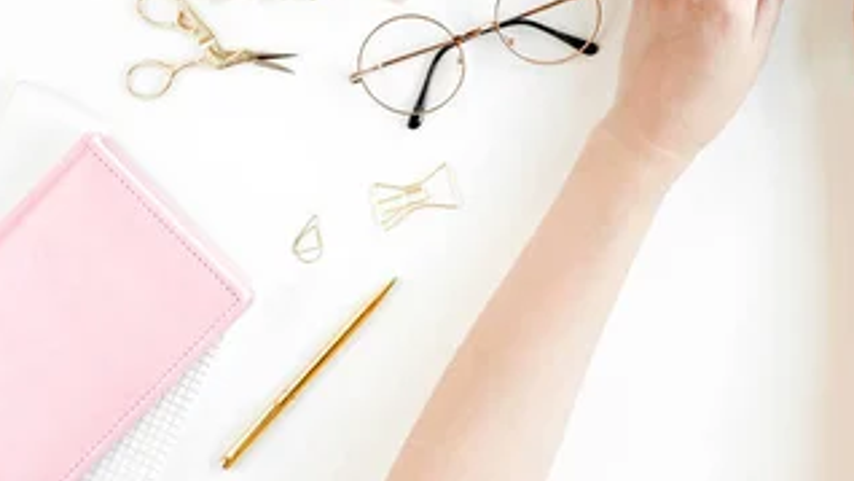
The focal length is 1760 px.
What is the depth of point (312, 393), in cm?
94.3
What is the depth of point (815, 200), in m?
0.938
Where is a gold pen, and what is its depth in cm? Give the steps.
Location: (304, 380)
Edge pixels: (224, 466), (396, 280)
Apparent span = √((396 − 224)² + (466 − 280)²) = 253 px
Actual span ≈ 13.5 cm
Distance from the camera = focal length × actual span ÷ apparent span = 1760 × 13.5 ÷ 253 = 93.9 cm
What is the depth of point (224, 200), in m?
0.950
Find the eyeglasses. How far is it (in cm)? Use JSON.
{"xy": [519, 22], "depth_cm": 93.7}
